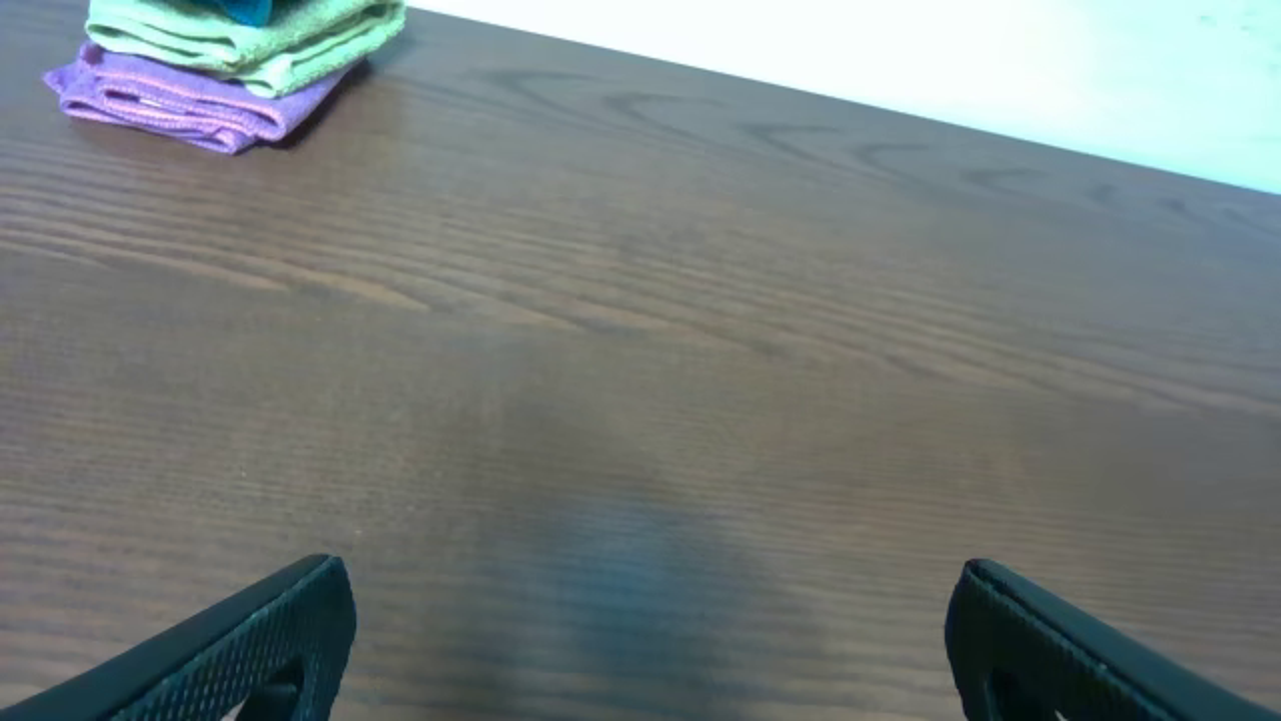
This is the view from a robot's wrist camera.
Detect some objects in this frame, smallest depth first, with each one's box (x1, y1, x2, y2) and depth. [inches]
1. purple cloth: [44, 42, 348, 154]; 13.6 in
2. light green cloth: [86, 0, 404, 98]; 14.7 in

